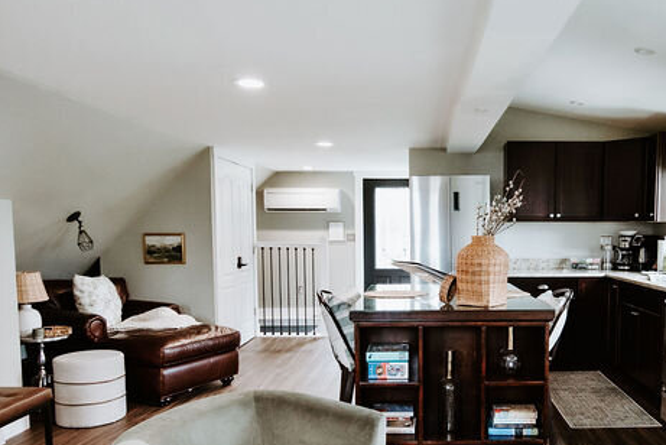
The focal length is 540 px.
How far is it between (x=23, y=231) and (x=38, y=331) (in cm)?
105

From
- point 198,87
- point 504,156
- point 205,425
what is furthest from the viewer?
point 504,156

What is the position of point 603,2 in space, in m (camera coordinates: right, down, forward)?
(1.38, -1.10, 2.63)

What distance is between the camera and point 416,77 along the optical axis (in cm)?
329

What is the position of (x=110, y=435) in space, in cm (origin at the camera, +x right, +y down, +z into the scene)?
(-138, 141, 377)

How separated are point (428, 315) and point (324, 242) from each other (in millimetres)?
5370

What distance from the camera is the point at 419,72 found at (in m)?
3.21

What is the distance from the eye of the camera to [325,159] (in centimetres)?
687

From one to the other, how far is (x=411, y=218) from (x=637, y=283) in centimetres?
229

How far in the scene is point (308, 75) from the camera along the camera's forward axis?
337 centimetres

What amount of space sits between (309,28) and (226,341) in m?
2.96

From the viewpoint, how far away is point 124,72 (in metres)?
3.47

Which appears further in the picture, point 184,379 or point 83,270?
point 83,270

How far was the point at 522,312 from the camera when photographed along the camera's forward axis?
92.5 inches

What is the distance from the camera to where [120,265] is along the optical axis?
20.4 feet

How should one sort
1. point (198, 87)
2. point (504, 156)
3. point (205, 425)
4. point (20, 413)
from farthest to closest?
point (504, 156) > point (198, 87) > point (20, 413) > point (205, 425)

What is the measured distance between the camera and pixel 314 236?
25.8 feet

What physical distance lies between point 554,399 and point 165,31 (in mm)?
3486

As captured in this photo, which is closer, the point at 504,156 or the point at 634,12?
the point at 634,12

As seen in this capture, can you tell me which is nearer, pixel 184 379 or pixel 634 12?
pixel 634 12

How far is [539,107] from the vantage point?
511 cm

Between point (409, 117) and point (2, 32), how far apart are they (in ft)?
8.44

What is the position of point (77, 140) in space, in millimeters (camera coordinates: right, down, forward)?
(-1741, -543, 4445)
